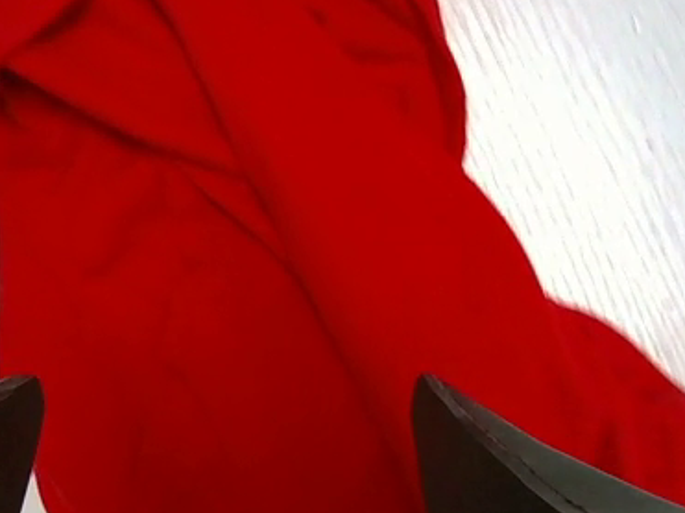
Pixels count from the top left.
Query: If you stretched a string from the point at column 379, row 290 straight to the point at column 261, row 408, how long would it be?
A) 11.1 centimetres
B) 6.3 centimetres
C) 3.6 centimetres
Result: B
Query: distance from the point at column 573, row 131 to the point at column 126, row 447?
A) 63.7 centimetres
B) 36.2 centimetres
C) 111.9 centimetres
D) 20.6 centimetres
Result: D
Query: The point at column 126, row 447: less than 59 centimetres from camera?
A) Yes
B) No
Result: A
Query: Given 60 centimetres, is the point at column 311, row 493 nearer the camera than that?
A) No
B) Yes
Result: B
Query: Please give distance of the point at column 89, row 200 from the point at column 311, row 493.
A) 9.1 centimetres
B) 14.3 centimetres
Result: B
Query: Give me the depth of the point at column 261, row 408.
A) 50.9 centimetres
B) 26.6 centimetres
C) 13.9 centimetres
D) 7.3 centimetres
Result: B
